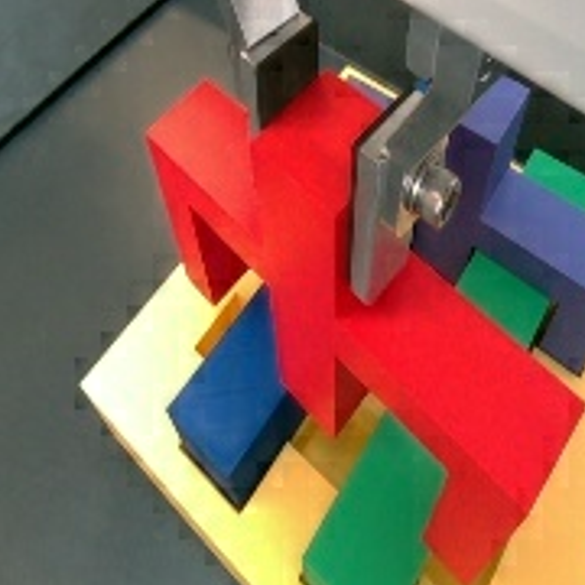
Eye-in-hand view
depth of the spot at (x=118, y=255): 360 millimeters
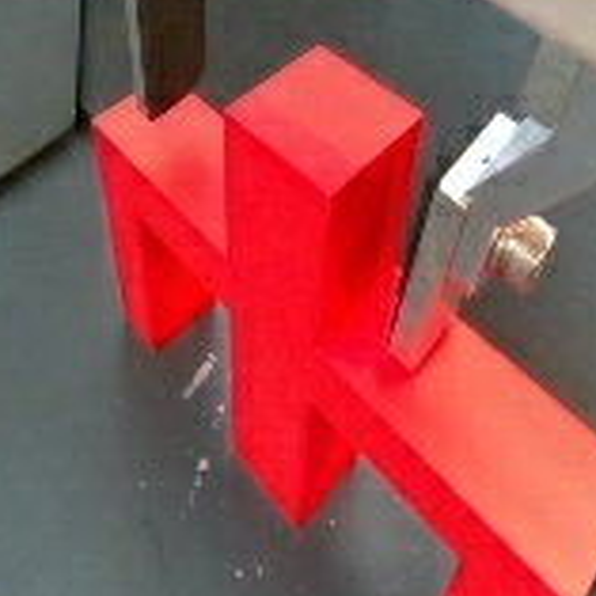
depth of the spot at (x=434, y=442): 127 millimeters
